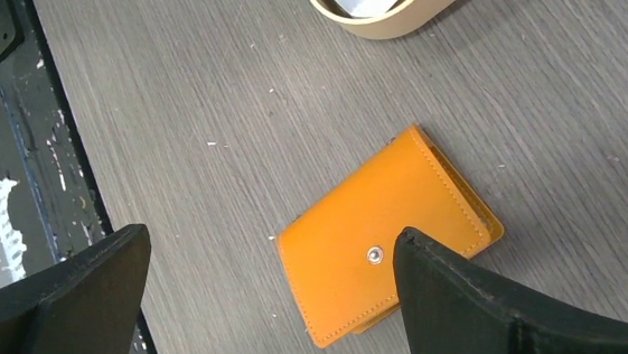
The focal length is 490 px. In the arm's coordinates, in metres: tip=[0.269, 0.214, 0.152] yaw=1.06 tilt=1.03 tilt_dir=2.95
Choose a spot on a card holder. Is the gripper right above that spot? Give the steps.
Card holder: pixel (406, 189)
Where the gripper would land: (371, 228)
Gap right in the picture ≈ 0.018 m
Gap up in the picture ≈ 0.019 m
Picture right, in the arm's axes = (cos(yaw), sin(yaw)) = (cos(1.06), sin(1.06)) = (0.489, 0.872)
Picture up, in the arm's axes = (-sin(yaw), cos(yaw)) = (-0.872, 0.489)
Move = gap right · picture right + gap up · picture up = 0.018 · (0.489, 0.872) + 0.019 · (-0.872, 0.489) = (-0.008, 0.025) m
Goal = tip + move = (0.269, 0.214) + (-0.008, 0.025) = (0.261, 0.239) m
Distance to move = √((-0.008)² + 0.025²) = 0.026 m
Lined up (within 0.02 m)? 0.026 ≥ 0.02, so no
